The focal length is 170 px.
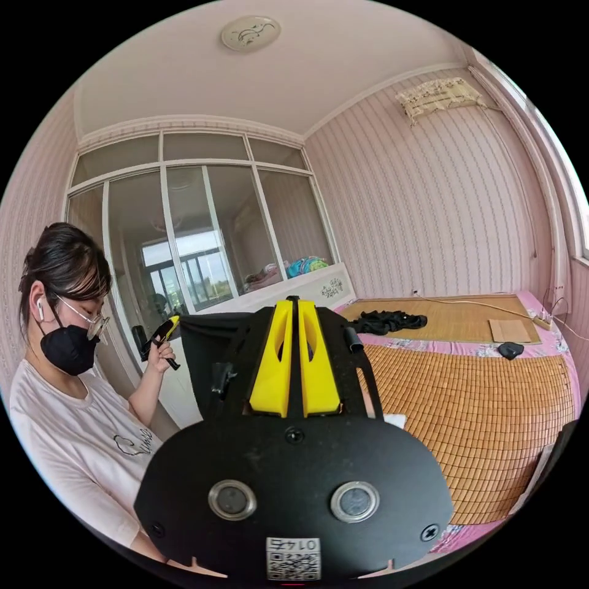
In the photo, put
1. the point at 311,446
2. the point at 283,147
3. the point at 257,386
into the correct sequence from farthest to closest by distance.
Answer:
the point at 283,147 → the point at 257,386 → the point at 311,446

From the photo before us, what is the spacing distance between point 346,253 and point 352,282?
389 mm

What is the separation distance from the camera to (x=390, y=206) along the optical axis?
5.383ft

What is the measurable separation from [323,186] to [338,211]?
0.457 meters

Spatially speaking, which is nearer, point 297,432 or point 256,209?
point 297,432

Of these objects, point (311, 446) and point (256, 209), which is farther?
point (256, 209)

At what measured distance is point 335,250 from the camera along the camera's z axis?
7.237 feet

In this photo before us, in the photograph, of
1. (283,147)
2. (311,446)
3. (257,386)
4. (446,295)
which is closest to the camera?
(311,446)

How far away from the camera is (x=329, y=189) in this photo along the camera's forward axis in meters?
2.065

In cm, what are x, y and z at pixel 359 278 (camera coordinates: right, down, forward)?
(86.8, -27.0, 212.2)

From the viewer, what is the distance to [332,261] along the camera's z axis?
7.415ft

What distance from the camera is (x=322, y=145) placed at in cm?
190.7

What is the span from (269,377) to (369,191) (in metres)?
2.350

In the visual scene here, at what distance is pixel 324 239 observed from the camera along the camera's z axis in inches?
89.21

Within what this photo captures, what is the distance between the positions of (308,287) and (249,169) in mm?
1549

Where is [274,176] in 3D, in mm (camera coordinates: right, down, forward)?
(-239, -1610, 1912)

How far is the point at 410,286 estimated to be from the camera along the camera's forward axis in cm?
172.3

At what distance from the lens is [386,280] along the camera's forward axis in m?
1.904

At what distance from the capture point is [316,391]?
6.2cm

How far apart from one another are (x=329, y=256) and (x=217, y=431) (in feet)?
7.813

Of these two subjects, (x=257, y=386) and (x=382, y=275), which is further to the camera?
(x=382, y=275)

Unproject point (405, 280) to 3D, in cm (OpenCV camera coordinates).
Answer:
(131.0, -22.1, 175.1)

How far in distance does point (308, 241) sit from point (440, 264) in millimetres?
1631
